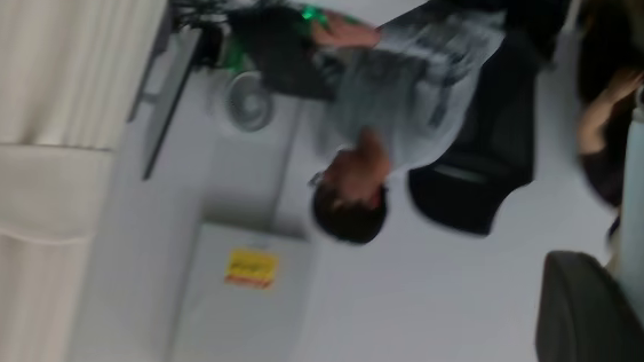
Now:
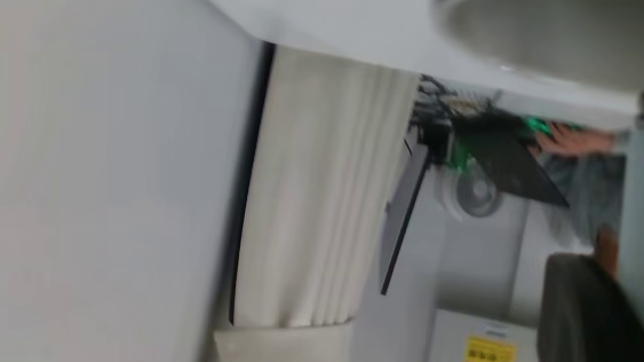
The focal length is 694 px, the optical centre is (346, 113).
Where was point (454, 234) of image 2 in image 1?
[224, 150]
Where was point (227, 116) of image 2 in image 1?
out of view
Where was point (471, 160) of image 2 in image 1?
[246, 62]
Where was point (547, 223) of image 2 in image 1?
[314, 140]
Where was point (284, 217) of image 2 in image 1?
[33, 19]
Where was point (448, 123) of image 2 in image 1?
[223, 20]
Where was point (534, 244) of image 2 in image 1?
[300, 161]
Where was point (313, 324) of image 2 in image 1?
[65, 145]
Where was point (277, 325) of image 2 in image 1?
[20, 142]
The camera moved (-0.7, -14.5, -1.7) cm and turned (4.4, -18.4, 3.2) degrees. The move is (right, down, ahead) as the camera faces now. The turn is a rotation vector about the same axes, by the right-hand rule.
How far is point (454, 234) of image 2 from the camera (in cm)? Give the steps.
Same point in image 1: (224, 150)
Lens distortion: small
Without the rotation = (224, 150) rotated by (-4.4, 18.4, -3.2) degrees = (453, 204)
Parallax in y = 204 − 234 = -30 px
Pixels from centre = 204 − 113 = 91 px
Depth = (focal length × move down − pixels from centre × move ahead) ÷ parallax = (694 × (-14.5) − 91 × (-1.7)) ÷ (-30) = (-10063 − (-154.7)) ÷ (-30) = -9908.3 ÷ (-30) = 330.3 cm
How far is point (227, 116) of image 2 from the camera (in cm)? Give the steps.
Same point in image 1: out of view, so can't triangulate
Depth ≈ 68.9 cm
